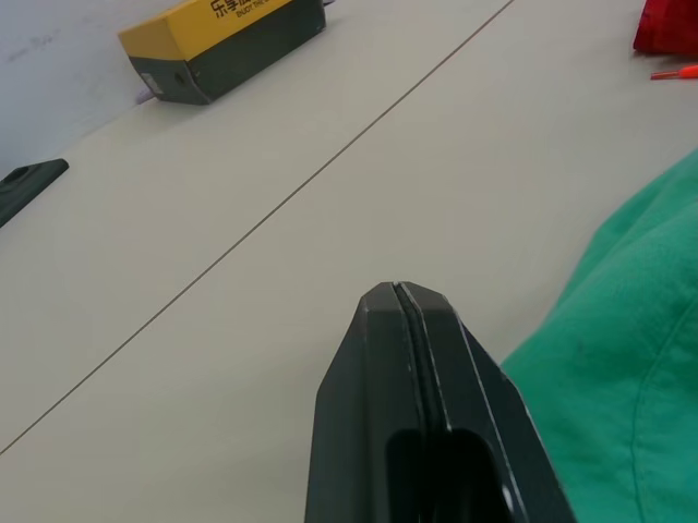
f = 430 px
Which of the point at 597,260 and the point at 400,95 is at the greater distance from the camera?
point at 400,95
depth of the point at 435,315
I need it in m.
0.073
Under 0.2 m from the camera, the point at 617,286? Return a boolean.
true
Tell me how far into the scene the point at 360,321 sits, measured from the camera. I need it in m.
0.075
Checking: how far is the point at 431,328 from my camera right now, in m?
0.071
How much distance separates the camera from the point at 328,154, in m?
0.301
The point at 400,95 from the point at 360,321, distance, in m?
0.303
